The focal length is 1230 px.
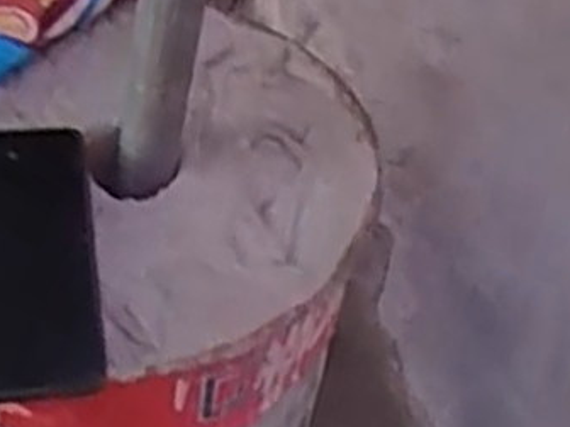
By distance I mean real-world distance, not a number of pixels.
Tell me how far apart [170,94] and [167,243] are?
8.0 centimetres

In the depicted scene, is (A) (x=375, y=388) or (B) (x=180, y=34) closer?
(B) (x=180, y=34)

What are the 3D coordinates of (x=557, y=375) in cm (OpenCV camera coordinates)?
(21.0, 12.5, 93.8)

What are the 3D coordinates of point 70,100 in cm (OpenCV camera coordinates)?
(-12.6, -6.6, 73.6)

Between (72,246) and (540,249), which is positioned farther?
(540,249)

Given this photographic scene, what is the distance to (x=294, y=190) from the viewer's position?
0.703m

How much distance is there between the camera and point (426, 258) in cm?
97.9

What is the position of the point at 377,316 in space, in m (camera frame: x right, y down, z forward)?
(0.073, 0.081, 0.972)

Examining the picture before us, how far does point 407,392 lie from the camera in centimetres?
92.2

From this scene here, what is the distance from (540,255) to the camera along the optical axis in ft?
3.147

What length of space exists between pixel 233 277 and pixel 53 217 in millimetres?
98

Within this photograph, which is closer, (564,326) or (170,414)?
(170,414)

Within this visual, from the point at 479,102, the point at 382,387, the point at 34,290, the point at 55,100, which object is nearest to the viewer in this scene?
the point at 34,290

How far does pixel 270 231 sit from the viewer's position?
2.237 feet

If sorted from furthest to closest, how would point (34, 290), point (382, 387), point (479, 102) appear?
point (479, 102), point (382, 387), point (34, 290)

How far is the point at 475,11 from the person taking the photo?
109.7cm

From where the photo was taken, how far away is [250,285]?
655mm

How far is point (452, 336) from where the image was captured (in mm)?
950

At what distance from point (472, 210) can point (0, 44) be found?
417mm

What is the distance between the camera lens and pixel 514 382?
3.062 ft

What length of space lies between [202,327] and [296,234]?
8.6 cm

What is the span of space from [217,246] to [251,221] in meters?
0.028

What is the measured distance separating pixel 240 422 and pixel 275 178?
14.1 centimetres
